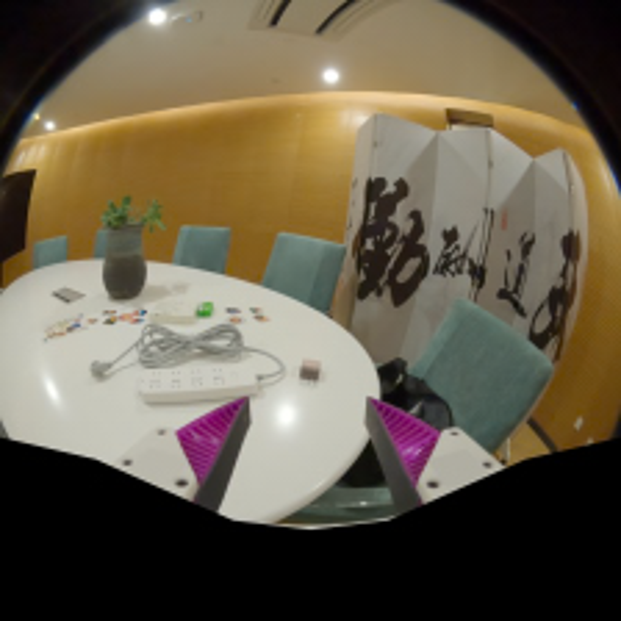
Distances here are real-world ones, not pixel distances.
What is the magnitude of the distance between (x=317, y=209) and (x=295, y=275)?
140.6 cm

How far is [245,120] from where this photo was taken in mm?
2225

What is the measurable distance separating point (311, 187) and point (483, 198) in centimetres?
190.3

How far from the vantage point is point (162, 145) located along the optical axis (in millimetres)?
2179

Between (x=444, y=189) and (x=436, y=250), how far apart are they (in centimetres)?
38.4

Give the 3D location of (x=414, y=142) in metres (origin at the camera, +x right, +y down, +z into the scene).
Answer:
(0.624, -1.003, 1.095)

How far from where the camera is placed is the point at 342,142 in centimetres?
215.8

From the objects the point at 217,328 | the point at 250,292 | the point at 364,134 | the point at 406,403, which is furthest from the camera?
the point at 364,134

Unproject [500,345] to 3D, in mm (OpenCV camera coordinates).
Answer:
(483, 90, 469)

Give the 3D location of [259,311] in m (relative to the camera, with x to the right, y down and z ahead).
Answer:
(-0.174, 0.008, 0.810)

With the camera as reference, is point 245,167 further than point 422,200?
Yes

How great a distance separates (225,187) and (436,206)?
2392mm

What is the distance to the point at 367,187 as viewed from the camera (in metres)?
1.233

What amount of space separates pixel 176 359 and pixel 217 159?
114.83 inches

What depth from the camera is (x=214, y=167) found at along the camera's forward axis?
2473 mm

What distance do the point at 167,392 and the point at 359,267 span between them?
1.253 meters

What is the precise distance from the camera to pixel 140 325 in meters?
0.577

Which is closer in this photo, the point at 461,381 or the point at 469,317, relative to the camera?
the point at 461,381

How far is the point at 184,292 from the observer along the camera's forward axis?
34.88 inches

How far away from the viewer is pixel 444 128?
71.99 inches

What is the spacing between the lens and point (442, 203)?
118.3 centimetres

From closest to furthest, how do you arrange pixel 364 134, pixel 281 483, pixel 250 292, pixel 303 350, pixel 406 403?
1. pixel 281 483
2. pixel 303 350
3. pixel 406 403
4. pixel 250 292
5. pixel 364 134

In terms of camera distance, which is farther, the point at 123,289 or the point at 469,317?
the point at 123,289
